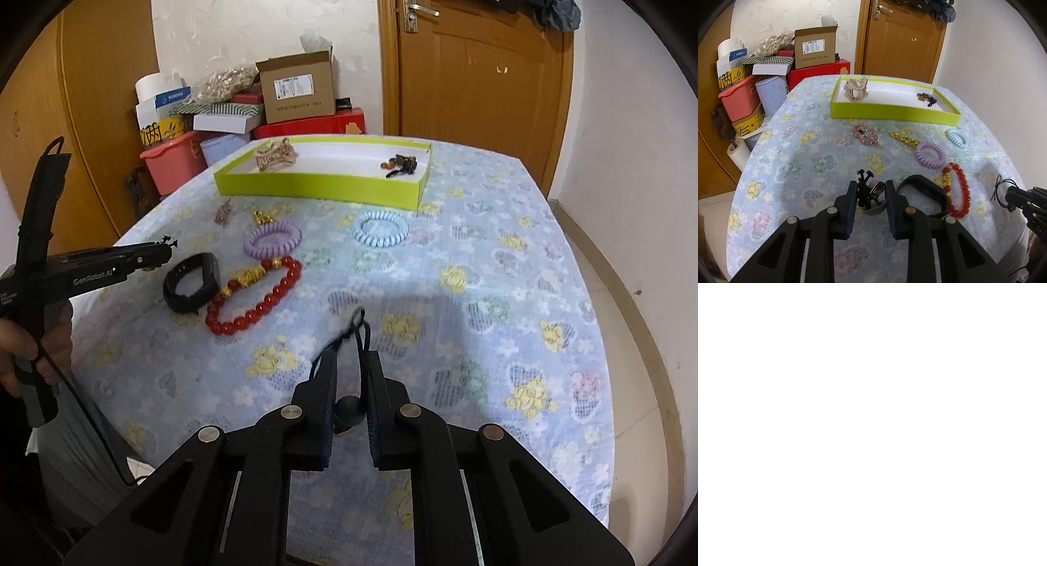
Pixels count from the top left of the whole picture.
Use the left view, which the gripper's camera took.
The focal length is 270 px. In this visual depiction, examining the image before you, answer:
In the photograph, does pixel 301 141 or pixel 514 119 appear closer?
pixel 301 141

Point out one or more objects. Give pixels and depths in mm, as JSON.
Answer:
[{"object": "dark bead", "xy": [351, 410], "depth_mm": 103}]

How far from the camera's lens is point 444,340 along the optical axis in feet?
0.53

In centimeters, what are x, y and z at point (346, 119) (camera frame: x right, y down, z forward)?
(-0.2, -59.8, 79.1)

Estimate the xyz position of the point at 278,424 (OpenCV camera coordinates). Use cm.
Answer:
(-1.9, 3.6, 6.5)

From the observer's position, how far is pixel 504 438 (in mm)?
57

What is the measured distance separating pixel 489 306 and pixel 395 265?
8.0 cm

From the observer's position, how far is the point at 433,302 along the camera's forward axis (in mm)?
181

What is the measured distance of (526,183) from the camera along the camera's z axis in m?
0.32

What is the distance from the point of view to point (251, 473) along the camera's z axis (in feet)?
0.16

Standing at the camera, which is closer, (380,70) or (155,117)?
(155,117)

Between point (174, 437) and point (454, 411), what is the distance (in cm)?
16.6

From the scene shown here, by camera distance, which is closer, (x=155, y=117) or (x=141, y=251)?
(x=141, y=251)

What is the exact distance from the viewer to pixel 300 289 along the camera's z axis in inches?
7.82

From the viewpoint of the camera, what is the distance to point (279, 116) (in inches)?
30.46

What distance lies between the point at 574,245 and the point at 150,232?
158.0 cm

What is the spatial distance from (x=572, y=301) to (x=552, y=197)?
1410 millimetres

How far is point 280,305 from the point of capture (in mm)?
189
